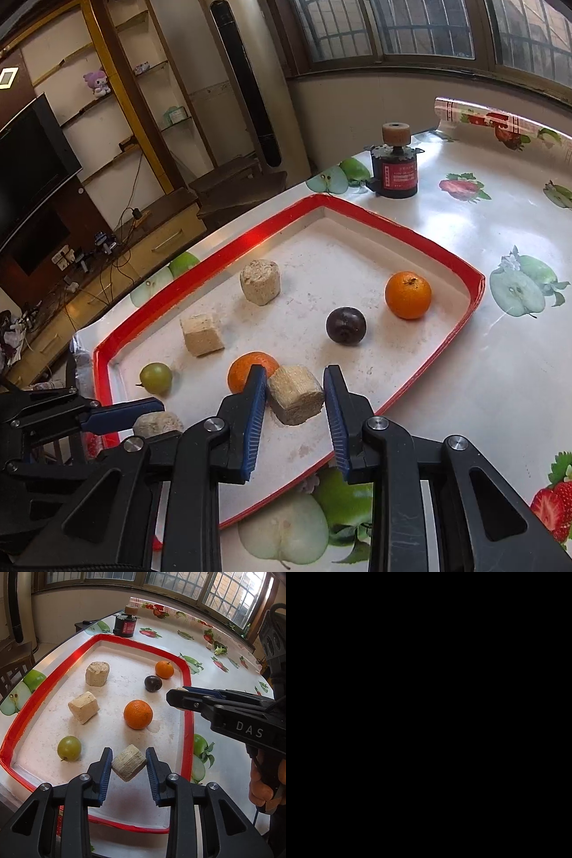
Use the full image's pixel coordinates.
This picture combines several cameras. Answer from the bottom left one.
(1) What is the distance between the green grape @ 68,748 and the spot at 78,757, measured point to point?
Solution: Estimated: 0.9 inches.
(2) Does the green grape @ 68,748 fall at a range of less than 3.6 inches from the camera? Return a boolean.
Solution: false
(3) Which is closer to where the photo was taken from, the tan block @ 129,762 or the dark plum @ 152,683?
Solution: The tan block is the nearer one.
(4) Tell me the distance from the camera to the red tray @ 25,713.
Solution: Around 4.6 inches.
(5) Find the distance between the spot at 195,769 and the camera.
Solution: 6.6 inches.
